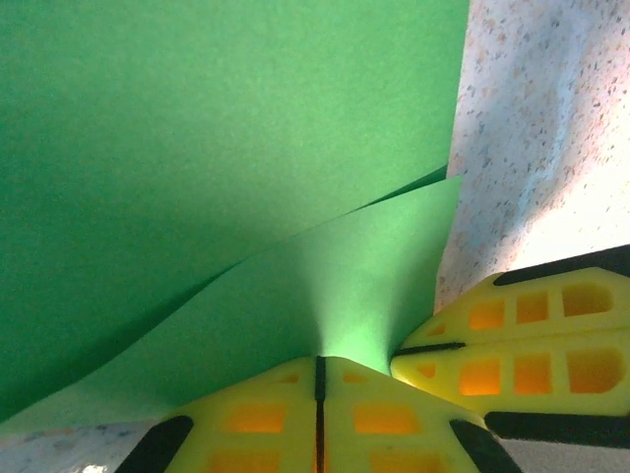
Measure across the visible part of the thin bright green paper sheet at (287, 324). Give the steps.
True size ≈ 9.6 cm
Edge pixels: (21, 431), (438, 264)
Size in the image = √((438 − 21)² + (431 − 264)²) = 449 px
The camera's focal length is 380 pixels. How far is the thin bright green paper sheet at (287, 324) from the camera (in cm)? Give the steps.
Depth = focal length × true size / size in the image = 380 × 9.6 / 449 = 8.1 cm
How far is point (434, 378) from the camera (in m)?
0.099
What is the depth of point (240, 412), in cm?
6.7
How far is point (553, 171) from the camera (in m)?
0.134
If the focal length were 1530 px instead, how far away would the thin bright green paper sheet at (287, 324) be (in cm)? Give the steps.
Depth = focal length × true size / size in the image = 1530 × 9.6 / 449 = 32.7 cm
